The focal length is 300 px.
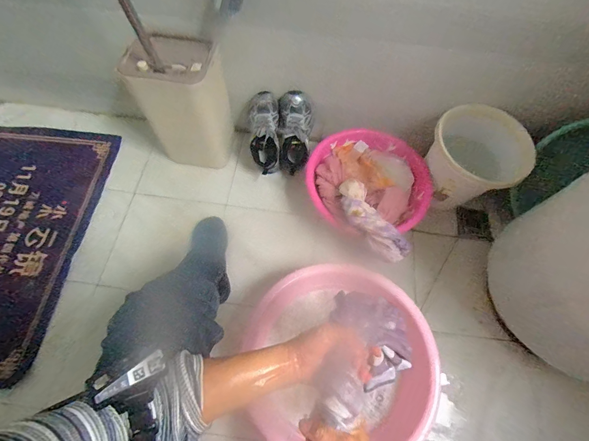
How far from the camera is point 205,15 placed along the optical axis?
0.745m

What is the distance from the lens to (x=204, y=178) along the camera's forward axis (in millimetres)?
980

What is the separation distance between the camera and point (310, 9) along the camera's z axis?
727 millimetres

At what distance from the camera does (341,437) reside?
0.347 metres

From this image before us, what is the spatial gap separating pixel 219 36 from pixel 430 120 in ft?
2.134

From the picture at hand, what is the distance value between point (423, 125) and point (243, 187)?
23.93 inches

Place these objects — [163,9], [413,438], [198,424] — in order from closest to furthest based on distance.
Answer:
[198,424] → [413,438] → [163,9]

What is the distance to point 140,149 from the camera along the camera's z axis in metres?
1.026

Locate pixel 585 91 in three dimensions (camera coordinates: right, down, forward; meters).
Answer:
(0.737, -0.328, 0.752)

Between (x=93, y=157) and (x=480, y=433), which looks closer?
(x=480, y=433)

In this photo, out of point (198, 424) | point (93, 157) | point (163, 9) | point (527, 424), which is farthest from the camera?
point (93, 157)

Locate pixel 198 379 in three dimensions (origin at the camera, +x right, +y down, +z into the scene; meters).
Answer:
(-0.112, 0.186, 0.346)

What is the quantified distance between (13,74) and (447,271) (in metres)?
1.530

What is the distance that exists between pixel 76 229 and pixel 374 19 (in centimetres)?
102.1

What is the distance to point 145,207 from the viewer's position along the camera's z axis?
0.931 metres

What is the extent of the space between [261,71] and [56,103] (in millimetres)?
899

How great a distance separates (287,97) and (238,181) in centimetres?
30.4

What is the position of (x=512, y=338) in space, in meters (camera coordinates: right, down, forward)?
(0.586, 0.317, 0.798)

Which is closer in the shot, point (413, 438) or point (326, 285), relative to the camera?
point (413, 438)

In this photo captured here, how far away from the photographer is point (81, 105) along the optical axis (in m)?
1.231

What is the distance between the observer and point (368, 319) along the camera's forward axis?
422 millimetres

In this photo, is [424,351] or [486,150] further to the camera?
[486,150]

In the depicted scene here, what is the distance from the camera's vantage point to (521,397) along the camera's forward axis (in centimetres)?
76.0
